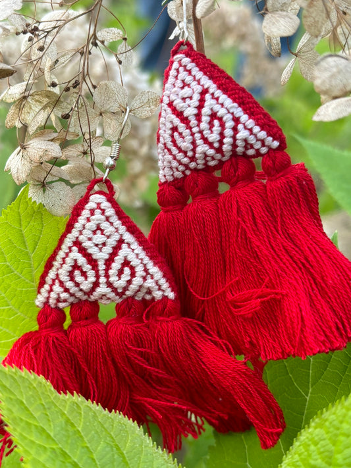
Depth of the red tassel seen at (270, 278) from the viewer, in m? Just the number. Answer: 0.208
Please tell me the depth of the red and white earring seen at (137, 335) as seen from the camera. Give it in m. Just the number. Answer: 0.215
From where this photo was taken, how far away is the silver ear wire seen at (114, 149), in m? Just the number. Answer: 0.228
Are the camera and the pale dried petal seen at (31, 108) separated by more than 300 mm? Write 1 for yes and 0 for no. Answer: 0
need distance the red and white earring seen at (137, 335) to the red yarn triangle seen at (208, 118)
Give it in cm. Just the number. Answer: 6.2
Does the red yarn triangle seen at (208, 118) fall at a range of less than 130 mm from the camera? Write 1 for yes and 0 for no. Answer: 0
